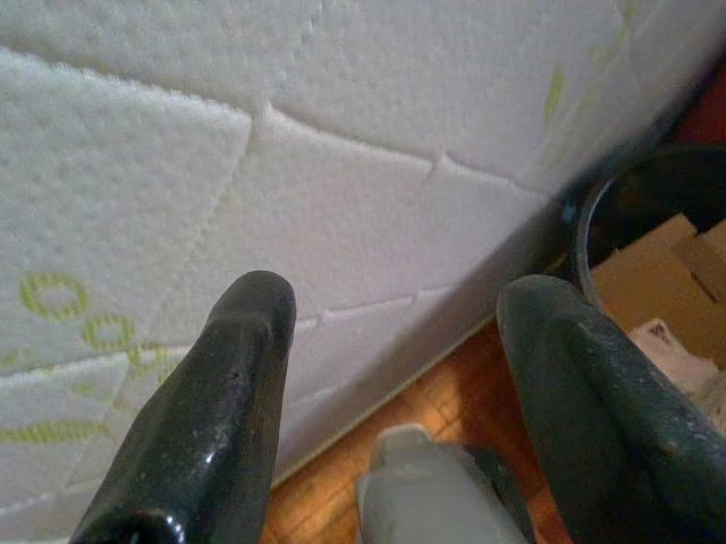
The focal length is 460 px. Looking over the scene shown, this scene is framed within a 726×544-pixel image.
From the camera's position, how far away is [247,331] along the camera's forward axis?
73 millimetres

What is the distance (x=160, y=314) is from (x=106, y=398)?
5.4 cm

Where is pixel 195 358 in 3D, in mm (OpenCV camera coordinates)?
(-25, 13, 67)

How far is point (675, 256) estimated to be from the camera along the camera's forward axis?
1.632ft

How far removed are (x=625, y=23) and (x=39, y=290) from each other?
29.6 cm

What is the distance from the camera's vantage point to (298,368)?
1.029 ft

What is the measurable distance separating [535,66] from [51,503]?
326 millimetres

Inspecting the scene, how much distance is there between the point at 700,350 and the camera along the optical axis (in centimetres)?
48.3

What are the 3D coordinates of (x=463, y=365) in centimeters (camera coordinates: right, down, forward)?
(14.3, 14.0, 67.9)

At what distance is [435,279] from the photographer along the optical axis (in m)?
0.366

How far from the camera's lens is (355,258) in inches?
9.58

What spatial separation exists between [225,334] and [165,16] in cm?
7.4

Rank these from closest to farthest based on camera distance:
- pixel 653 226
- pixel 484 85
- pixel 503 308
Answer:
pixel 503 308 < pixel 484 85 < pixel 653 226

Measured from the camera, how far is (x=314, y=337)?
0.288 meters

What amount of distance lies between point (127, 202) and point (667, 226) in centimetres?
54.3

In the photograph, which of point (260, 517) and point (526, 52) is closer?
point (260, 517)

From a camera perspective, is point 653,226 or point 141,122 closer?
point 141,122

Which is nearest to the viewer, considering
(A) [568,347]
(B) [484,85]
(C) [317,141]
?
(A) [568,347]

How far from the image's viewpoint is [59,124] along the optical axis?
0.102 meters

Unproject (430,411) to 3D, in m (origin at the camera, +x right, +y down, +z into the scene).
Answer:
(0.090, 0.199, 0.648)

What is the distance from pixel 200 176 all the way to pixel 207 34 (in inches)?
1.65

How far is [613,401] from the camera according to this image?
0.199ft

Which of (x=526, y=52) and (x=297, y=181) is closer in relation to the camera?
(x=297, y=181)
